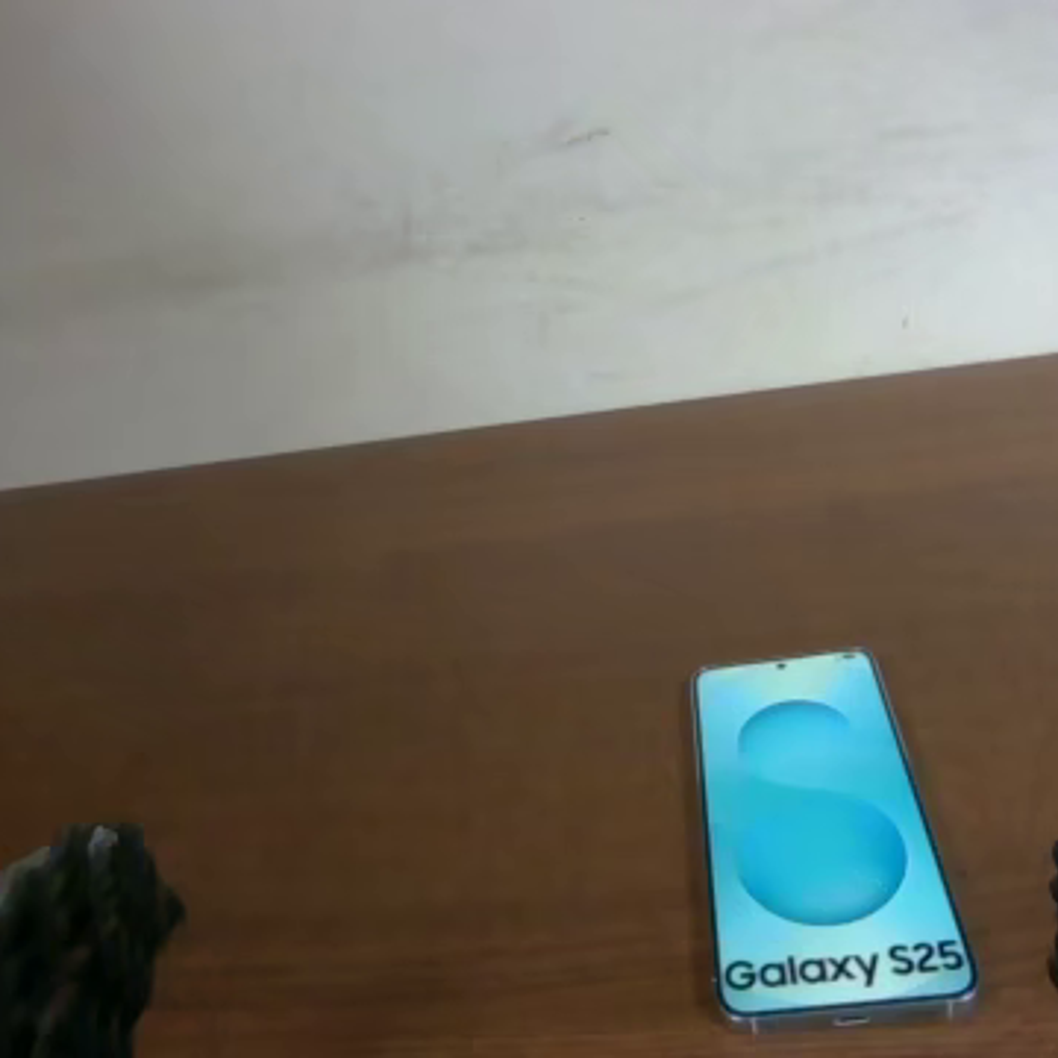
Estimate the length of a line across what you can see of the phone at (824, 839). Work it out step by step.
Real span ≈ 7.0 cm
Endpoints: (707, 852), (929, 829)
Apparent span = √((929 - 707)² + (852 - 829)²) = 223 px
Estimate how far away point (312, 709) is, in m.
0.409
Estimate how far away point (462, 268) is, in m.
0.588
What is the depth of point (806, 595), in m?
0.422
